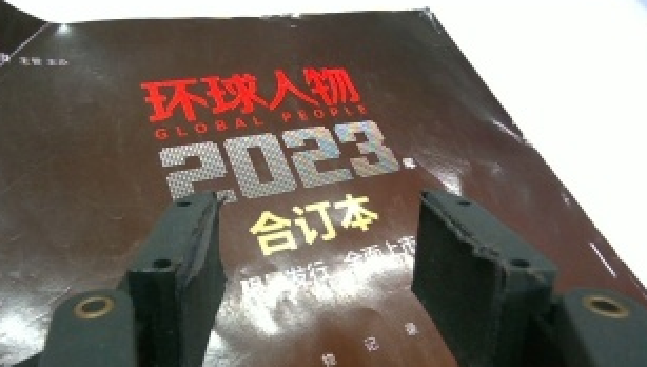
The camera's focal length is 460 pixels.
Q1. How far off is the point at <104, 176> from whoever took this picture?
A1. Somewhere near 122 millimeters.

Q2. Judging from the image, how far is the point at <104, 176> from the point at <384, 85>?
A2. Around 110 millimeters.

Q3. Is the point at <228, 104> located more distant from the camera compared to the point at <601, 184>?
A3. no

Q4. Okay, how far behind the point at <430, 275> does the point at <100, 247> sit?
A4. Around 20 millimeters deeper.

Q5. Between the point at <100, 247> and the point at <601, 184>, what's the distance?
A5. Approximately 187 millimeters.

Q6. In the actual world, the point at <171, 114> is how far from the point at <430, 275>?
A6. The distance is about 94 millimeters.

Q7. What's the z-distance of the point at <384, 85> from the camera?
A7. Estimated at 182 millimeters.

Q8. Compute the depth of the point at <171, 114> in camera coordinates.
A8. That's 142 millimeters.

